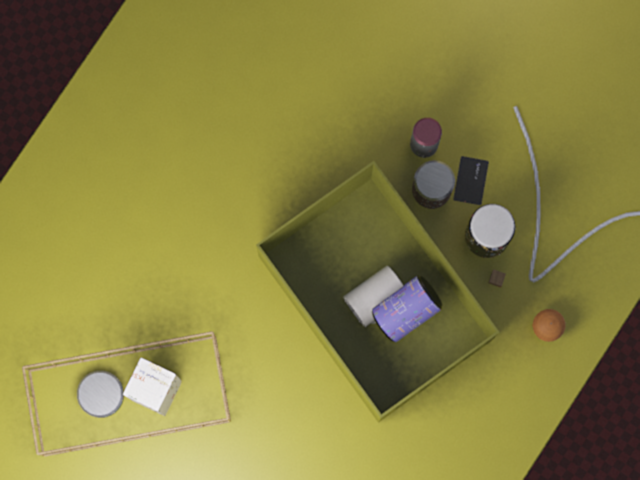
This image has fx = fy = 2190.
Q: Depth to the card at 471,180, please.
A: About 4.10 meters.
Q: Would you say pixel 416,178 sits under 2 meters away from the camera? Yes or no?
A: No.
Q: How far from pixel 609,55 is pixel 581,196?
A: About 0.27 meters.
Q: Is pixel 397,280 at less than 2 meters from the camera? Yes or no?
A: No.
Q: distance from camera to the can at 425,137?
A: About 3.97 meters.
Q: Can you measure the can at 425,137 to the jar at 489,231?
A: About 0.21 meters.
